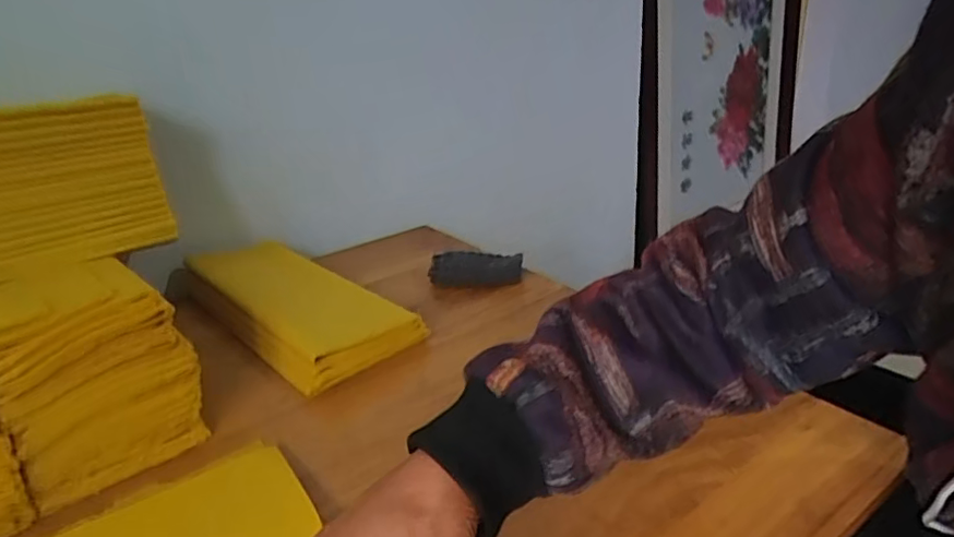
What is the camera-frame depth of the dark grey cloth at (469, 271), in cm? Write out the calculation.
Edge pixels: (428, 269), (522, 269)
Actual span across the line of sight ≈ 11.3 cm
Span in pixels = 522 - 428 = 94 px
Focal length ≈ 620 px
Distance from the camera = focal length · actual span / span in pixels = 620 · 11.3 / 94 = 74.5 cm
